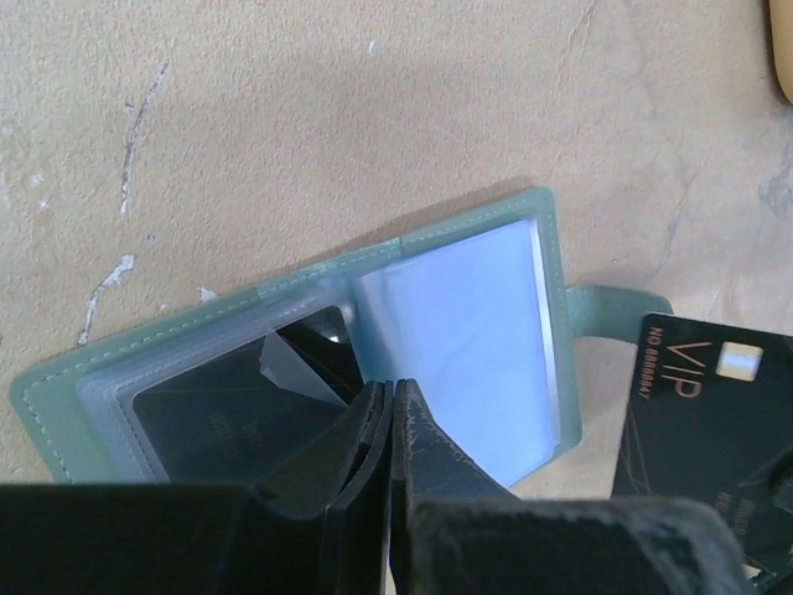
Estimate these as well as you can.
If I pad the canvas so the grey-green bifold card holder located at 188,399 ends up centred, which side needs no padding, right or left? right
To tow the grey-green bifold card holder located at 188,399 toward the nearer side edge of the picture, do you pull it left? yes
